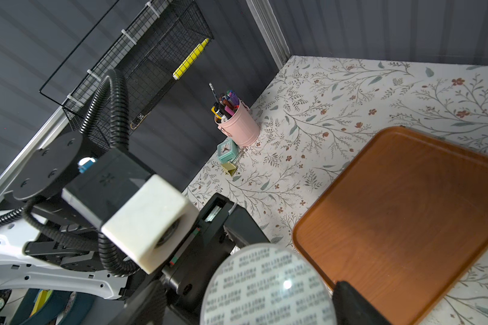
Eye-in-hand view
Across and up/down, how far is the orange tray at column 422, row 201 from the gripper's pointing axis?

right: 277 mm, down: 92 mm

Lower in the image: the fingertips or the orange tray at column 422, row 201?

the fingertips

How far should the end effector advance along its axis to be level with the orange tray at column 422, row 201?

220 mm

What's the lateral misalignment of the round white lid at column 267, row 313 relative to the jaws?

right: 6 mm

